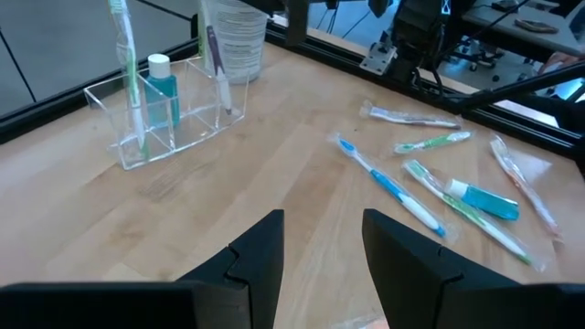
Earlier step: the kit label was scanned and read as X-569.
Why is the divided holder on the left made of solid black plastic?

It isn't black; it's clear and see-through.

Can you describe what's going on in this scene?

A gripper hovers over a light wooden tabletop where several toothbrushes in clear wrappers lie spread out on the right, along with a small blue-green item with a white cap. On the left, a clear divided holder contains more items, with a whitish translucent container behind it. Dark framing runs along the table's edges, and part of a room shows beyond.

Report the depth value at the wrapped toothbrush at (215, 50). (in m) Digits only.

0.370

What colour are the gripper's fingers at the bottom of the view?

The gripper's fingers are black.

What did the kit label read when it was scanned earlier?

It read X-569.

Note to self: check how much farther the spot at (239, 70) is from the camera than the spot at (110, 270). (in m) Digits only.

0.235

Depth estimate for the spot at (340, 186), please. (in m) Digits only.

0.375

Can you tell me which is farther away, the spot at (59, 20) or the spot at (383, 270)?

spot at (59, 20)

